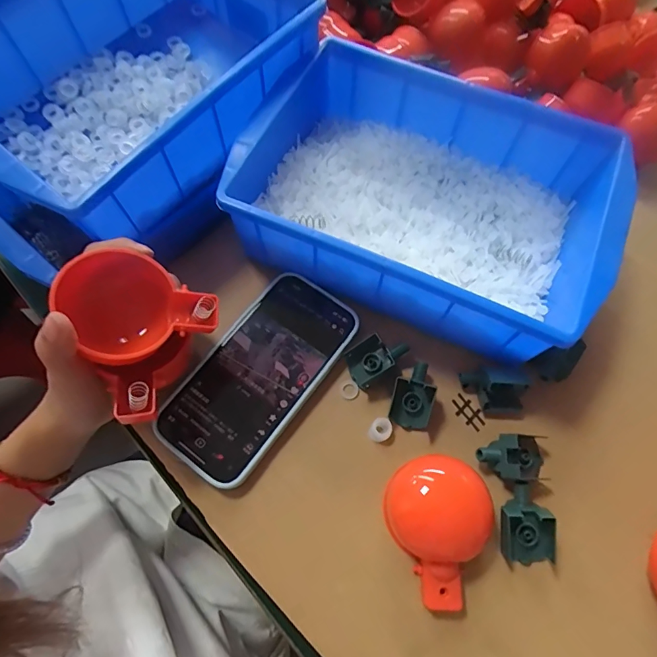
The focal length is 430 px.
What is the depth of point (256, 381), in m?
0.291
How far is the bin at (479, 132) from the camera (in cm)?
32.4
